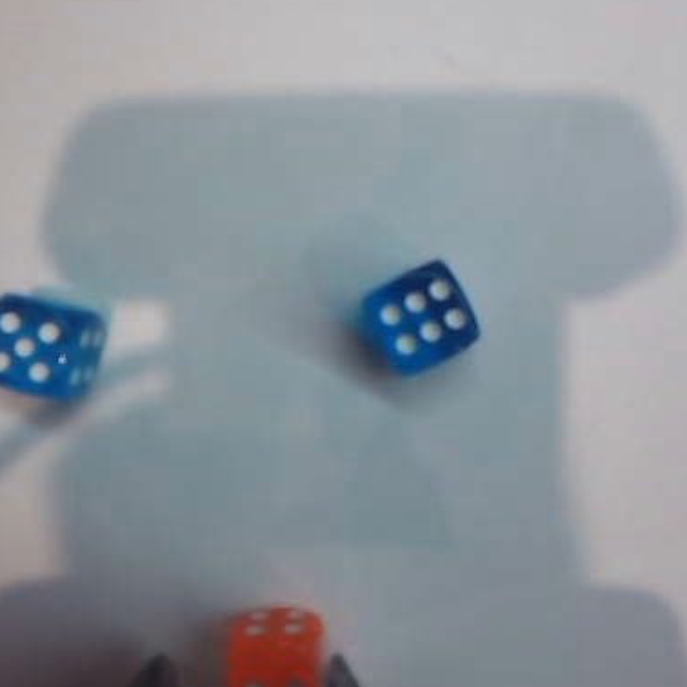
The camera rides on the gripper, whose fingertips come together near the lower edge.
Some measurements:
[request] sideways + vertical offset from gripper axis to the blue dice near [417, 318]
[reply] It's 2.0 cm right and 3.1 cm up in the gripper's frame.
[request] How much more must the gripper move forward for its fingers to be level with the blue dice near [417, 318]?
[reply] 2.5 cm forward.
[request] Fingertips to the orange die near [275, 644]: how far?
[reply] Estimated at 0.7 cm.
